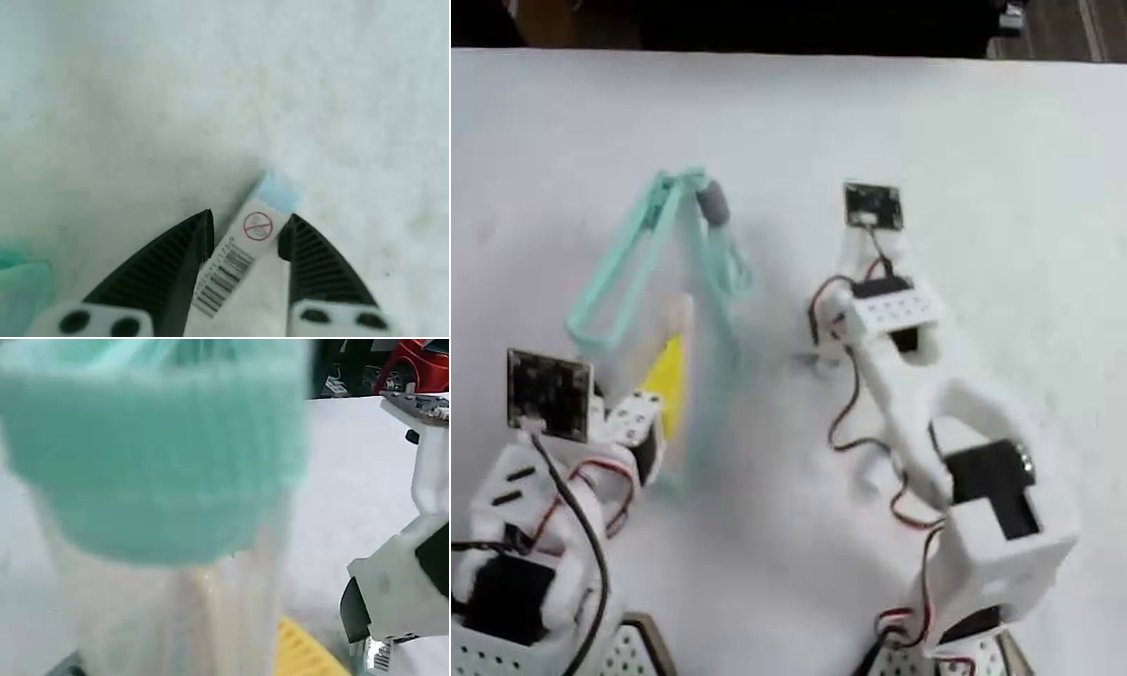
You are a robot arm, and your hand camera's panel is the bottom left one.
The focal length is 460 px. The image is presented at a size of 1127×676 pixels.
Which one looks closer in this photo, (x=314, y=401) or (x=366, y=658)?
(x=366, y=658)

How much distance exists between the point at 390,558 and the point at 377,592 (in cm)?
1.9

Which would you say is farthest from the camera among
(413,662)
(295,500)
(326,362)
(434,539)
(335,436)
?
(326,362)

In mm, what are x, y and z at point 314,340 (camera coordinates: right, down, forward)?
(112, -209, 597)

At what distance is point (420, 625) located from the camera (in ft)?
0.643

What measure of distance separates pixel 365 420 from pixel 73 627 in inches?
14.30

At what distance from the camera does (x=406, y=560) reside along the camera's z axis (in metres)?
0.193

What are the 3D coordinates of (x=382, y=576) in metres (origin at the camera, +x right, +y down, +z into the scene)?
(0.069, 0.031, 0.207)

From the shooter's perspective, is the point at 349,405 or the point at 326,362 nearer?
the point at 349,405

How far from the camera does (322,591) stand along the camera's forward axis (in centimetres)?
30.6

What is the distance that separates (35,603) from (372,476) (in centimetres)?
29.5

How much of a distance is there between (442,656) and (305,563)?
0.098 metres

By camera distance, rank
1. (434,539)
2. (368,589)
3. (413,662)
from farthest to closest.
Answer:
(413,662) → (368,589) → (434,539)

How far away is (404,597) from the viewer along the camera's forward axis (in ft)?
0.646

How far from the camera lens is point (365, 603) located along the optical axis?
0.223 meters

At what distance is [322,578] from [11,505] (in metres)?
0.236

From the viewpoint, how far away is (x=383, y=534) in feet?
1.171

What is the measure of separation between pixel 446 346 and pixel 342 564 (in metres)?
1.722

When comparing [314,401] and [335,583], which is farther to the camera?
[314,401]

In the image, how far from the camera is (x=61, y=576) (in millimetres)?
292

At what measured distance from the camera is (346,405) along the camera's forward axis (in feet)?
1.692

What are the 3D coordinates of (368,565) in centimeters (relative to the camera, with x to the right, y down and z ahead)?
(6.6, 2.7, 21.7)

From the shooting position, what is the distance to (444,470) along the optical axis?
20.6 centimetres
